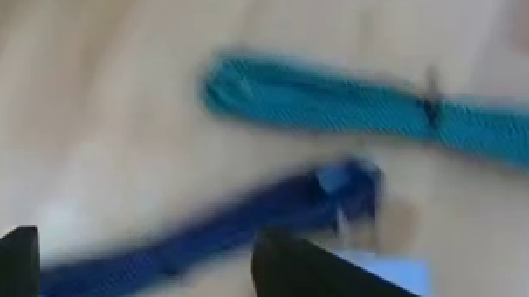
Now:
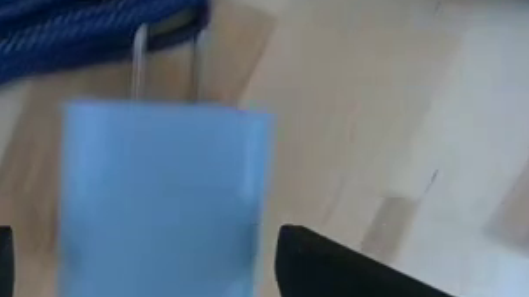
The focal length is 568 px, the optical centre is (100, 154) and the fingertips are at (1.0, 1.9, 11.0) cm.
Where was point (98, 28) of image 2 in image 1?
[317, 214]
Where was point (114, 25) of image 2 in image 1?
[327, 211]
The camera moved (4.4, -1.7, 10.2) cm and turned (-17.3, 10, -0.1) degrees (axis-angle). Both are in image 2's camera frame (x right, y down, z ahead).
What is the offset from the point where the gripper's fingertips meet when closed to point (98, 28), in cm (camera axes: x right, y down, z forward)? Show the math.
Same point in image 1: (317, 214)
Lens distortion: small
Corrected for the turn = (317, 214) rotated by (17.3, -10, 0.1) degrees = (211, 42)
Shift in x = 211 − 98 = 113 px
Pixels from centre = 211 − 100 = 111 px
Depth = (focal length × move right − pixels from centre × move ahead) / shift = (568 × 4.4 − 111 × 10.2) / 113 = (2499.2 − 1132.2) / 113 = 1367 / 113 = 12.1 cm
Right of the camera = (x − centre x) × depth / focal length = (98 − 100) × 12.1 / 568 = 0.0 cm
Down from the camera = (y − centre y) × depth / focal length = (28 − 154) × 12.1 / 568 = -2.7 cm
From the fingertips = (right, down, depth) − fingertips = (0.0, -2.7, 12.1) − (1.0, 1.9, 11.0) = (-1.0, -4.6, 1.1) cm
Between the fingers? no
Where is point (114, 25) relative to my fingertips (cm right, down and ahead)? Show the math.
Same point in image 1: (327, 211)
Lens distortion: small
Corrected for the turn = (327, 211) rotated by (17.3, -10, 0.1) degrees = (220, 39)
Shift in x = 220 − 114 = 106 px
Pixels from centre = 220 − 100 = 120 px
Depth = (focal length × move right − pixels from centre × move ahead) / shift = (568 × 4.4 − 120 × 10.2) / 106 = (2499.2 − 1224) / 106 = 1275.2 / 106 = 12.0 cm
Right of the camera = (x − centre x) × depth / focal length = (114 − 100) × 12.0 / 568 = 0.3 cm
Down from the camera = (y − centre y) × depth / focal length = (25 − 154) × 12.0 / 568 = -2.7 cm
From the fingertips = (right, down, depth) − fingertips = (0.3, -2.7, 12.0) − (1.0, 1.9, 11.0) = (-0.7, -4.6, 1.0) cm
Between the fingers? no
